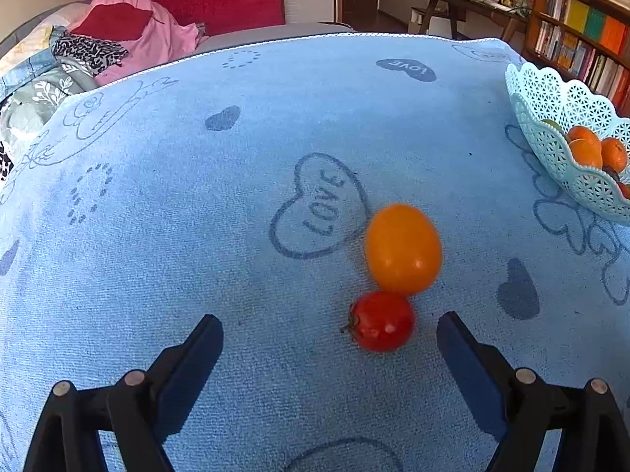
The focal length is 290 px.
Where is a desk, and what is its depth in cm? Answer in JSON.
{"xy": [466, 1], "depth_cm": 130.2}
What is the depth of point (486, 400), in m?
0.067
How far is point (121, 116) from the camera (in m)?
0.235
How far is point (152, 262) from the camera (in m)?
0.144
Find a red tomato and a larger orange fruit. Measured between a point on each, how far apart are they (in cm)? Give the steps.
Red tomato: at (382, 320), depth: about 11.2 cm
Larger orange fruit: at (404, 247), depth: about 12.3 cm
Difference in the image plane: about 3.1 cm
Depth difference = 12.3 - 11.2 = 1.1 cm
Distance = sqrt(difference in the image plane^2 + depth difference^2) = sqrt(3.1^2 + 1.1^2) = 3.3 cm
